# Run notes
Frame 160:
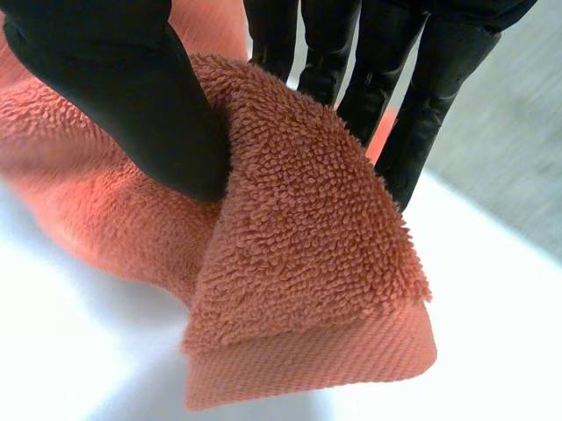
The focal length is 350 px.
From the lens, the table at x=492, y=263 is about 43.4 cm away.
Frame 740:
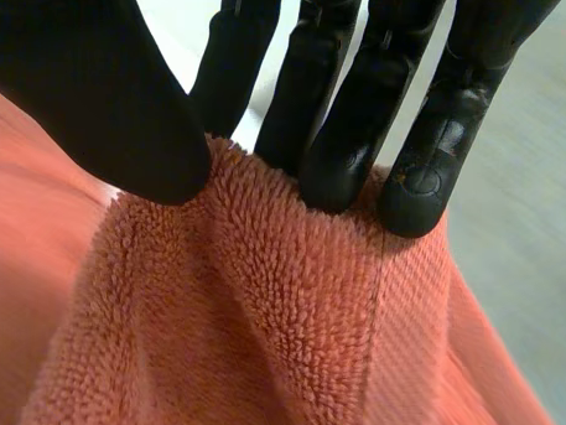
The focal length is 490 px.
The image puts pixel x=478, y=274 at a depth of 59.9 cm.
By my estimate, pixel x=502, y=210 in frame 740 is 61.2 cm from the camera.
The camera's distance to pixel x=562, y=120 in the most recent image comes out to 61.2 cm.
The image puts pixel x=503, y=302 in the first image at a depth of 37.3 cm.
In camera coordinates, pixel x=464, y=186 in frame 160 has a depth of 57.0 cm.
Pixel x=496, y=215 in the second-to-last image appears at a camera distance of 55.8 cm.
